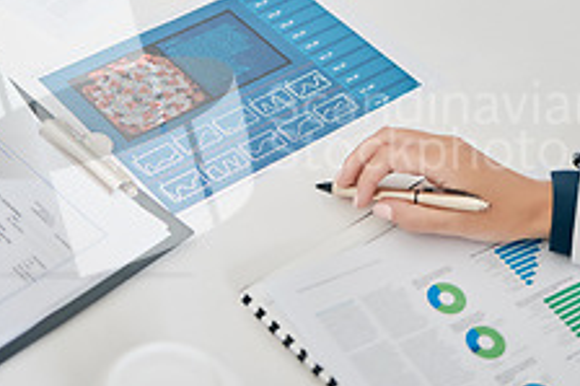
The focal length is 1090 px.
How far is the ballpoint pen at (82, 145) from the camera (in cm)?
96.1
